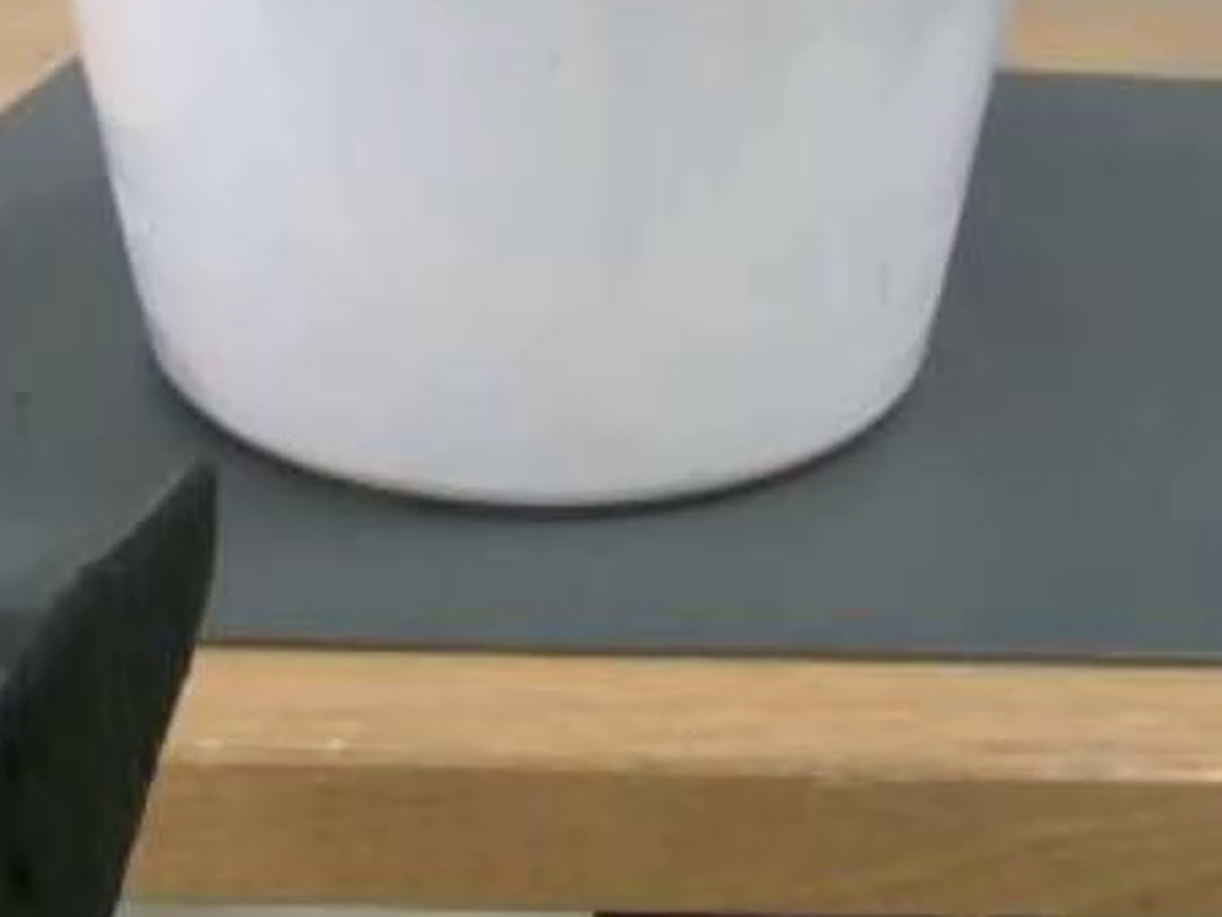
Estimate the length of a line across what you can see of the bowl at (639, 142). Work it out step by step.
True span ≈ 18.2 cm
Endpoints: (94, 121), (975, 155)
Apparent span = √((975 − 94)² + (155 − 121)²) = 882 px
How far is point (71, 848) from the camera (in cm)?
9.9
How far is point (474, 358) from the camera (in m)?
0.252
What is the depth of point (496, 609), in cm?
24.9
